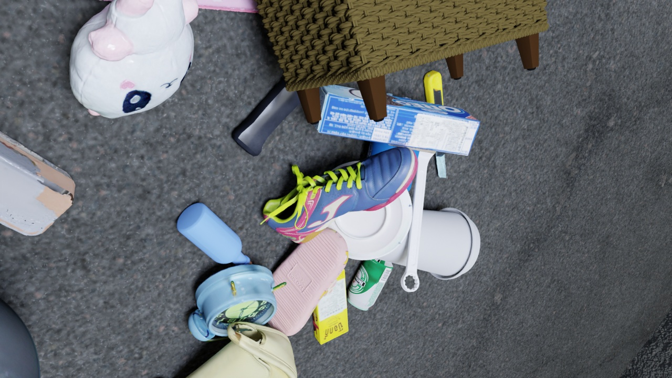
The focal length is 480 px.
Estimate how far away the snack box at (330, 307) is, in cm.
86.0
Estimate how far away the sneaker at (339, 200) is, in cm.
65.9
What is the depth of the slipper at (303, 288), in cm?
76.5
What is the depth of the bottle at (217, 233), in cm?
67.4
